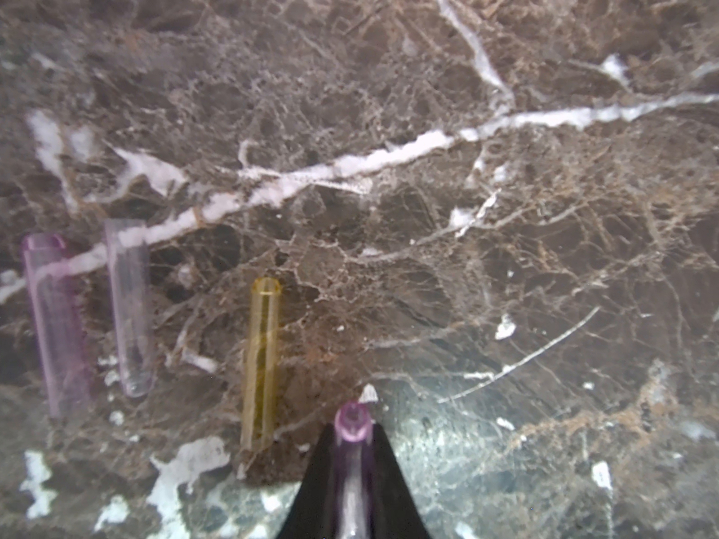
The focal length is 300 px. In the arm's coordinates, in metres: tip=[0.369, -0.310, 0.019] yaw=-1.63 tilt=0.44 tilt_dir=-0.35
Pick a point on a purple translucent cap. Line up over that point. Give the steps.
Purple translucent cap: pixel (352, 418)
Going straight down, the gripper lands at: (352, 439)
Offset right in the picture ≈ -0.001 m
Offset up in the picture ≈ 0.010 m
Picture right, in the arm's axes = (cos(yaw), sin(yaw)) = (cos(-1.63), sin(-1.63)) = (-0.059, -0.998)
Picture up, in the arm's axes = (-sin(yaw), cos(yaw)) = (0.998, -0.059)
Move = offset right × picture right + offset up × picture up = -0.001 × (-0.059, -0.998) + 0.010 × (0.998, -0.059) = (0.010, 0.000) m
Goal = tip + move = (0.369, -0.310) + (0.010, 0.000) = (0.379, -0.310) m
Distance to move = √(0.010² + 0.000²) = 0.010 m
Lined up before moving (within 0.02 m)? 0.010 < 0.02, so yes
